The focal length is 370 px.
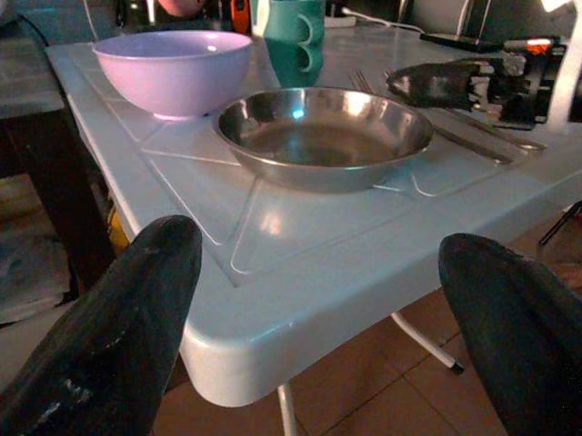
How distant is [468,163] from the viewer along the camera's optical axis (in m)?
0.28

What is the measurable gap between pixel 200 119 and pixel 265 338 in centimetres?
26.2

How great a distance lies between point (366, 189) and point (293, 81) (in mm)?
211

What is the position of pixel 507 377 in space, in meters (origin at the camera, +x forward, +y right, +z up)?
(0.071, 0.041, -0.031)

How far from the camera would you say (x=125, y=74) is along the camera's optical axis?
12.23 inches

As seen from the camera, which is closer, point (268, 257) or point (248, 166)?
point (268, 257)

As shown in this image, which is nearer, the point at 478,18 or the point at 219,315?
the point at 219,315

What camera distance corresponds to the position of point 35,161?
1.522 feet

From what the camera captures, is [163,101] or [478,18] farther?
[478,18]

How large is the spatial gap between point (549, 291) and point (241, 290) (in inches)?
5.24

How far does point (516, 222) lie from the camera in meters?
0.25

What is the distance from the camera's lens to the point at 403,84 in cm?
39.7

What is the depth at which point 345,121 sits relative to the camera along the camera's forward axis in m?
0.33

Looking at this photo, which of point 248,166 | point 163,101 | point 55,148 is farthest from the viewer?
point 55,148

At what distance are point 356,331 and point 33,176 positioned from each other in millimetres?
479

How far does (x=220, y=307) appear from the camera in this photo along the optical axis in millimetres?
169

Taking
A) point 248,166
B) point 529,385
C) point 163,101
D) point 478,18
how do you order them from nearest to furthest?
point 529,385 → point 248,166 → point 163,101 → point 478,18

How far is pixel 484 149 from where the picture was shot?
303 mm

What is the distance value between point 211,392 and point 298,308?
59 mm

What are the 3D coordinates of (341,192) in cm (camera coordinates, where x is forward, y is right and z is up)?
(24.5, 3.0, 1.6)

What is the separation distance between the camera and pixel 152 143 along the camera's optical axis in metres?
0.32

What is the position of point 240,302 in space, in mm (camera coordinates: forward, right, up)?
(171, -26, -39)

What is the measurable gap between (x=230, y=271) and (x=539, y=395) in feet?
0.48
